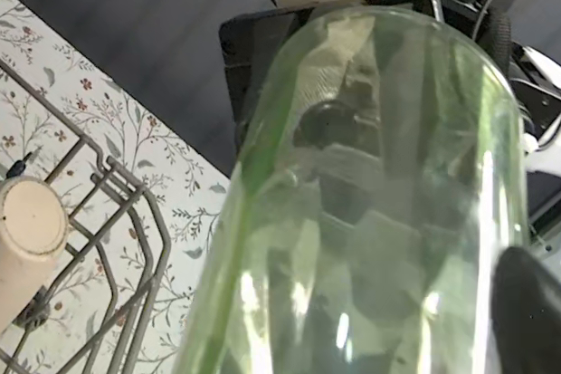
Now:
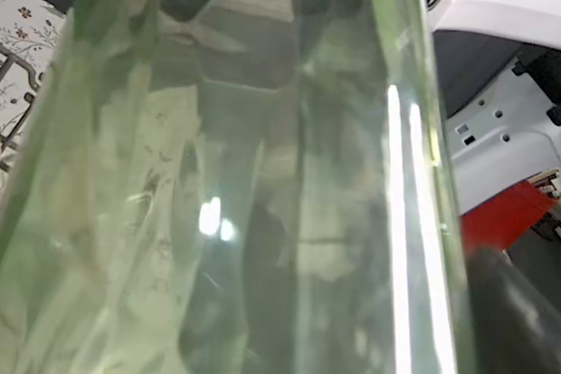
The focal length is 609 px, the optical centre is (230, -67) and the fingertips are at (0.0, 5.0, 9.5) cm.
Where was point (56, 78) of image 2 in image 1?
[218, 238]
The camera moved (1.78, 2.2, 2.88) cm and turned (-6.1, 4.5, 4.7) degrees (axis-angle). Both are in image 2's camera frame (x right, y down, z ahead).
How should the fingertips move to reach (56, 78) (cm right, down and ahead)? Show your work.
In image 1: (218, 238)
Lens distortion: small
With the camera's turn undone = (218, 238) rotated by (6.1, -4.5, -4.7) degrees = (193, 163)
Disparity in x = 193 - 56 = 137 px
Pixels from centre = 193 - 230 = -37 px
Depth = (focal length * move right - pixels from centre * move ahead) / disparity = (609 * 1.78 - (-37) * 2.88) / 137 = (1084.02 - (-106.56)) / 137 = 1190.58 / 137 = 8.7 cm
Right of the camera ~ -2.5 cm
Down from the camera ~ 1.9 cm
From the fingertips = (right, down, depth) - fingertips = (-2.5, 1.9, 8.7) - (0.0, 5.0, 9.5) = (-2.5, -3.1, -0.8) cm
Is that point where the fingertips would close? no
